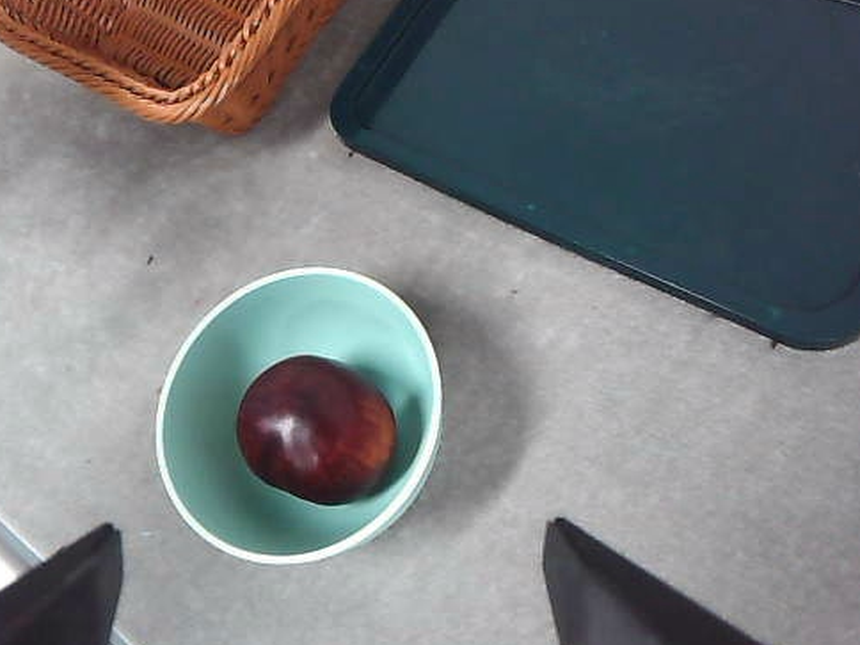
**Question:** Which way, and how far, should the hand shift sideways to be centered on the wicker basket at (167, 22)?
1) 99 mm right 2) 99 mm left
**Answer:** 2

**Question:** Which way, and how far, should the hand shift sideways to be centered on the dark tray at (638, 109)?
1) 138 mm right 2) 138 mm left
**Answer:** 1

**Question:** Which way, and how far, should the hand shift sideways to be centered on the bowl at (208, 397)?
1) 56 mm left 2) 56 mm right
**Answer:** 1

**Question:** In this picture, how far from the camera is the bowl?
1) 202 mm 2) 360 mm
**Answer:** 2

**Question:** Would the dark tray remain out ahead of the end effector after it moves 400 mm forward?
1) No 2) Yes
**Answer:** 1

